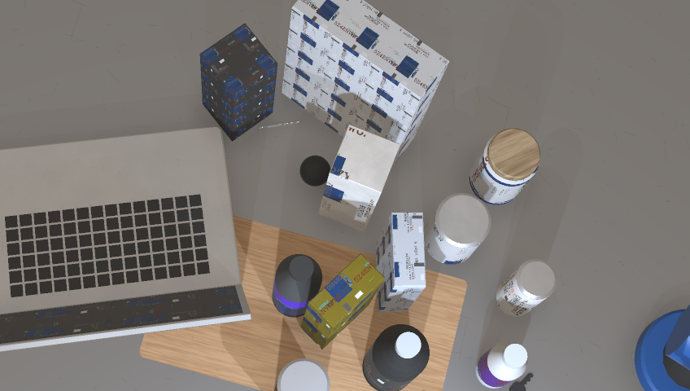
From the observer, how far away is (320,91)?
1.667m

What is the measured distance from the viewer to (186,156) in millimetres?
1720

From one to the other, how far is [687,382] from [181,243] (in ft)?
2.292

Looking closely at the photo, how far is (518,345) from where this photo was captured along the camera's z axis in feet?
5.137

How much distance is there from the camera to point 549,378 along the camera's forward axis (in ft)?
5.563

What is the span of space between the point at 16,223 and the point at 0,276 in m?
0.074

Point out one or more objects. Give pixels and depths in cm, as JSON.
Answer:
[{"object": "can", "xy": [456, 228], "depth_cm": 162.6}, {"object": "box", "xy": [360, 69], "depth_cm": 151.5}]

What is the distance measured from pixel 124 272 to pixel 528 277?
1.759 feet

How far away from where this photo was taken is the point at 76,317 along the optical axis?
1.558 meters

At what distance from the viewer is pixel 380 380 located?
62.60 inches

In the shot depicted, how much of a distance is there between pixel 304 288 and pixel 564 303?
1.303 feet

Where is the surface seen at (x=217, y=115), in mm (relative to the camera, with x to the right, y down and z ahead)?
(-175, -110, 1716)

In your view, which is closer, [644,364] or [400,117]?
[400,117]

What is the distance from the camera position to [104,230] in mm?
1681

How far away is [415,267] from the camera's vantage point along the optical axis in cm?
153.8

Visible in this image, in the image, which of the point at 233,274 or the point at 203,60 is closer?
the point at 203,60

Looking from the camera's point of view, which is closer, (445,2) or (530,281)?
(530,281)

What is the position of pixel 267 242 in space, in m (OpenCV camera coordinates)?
(-0.107, 0.064, 1.710)
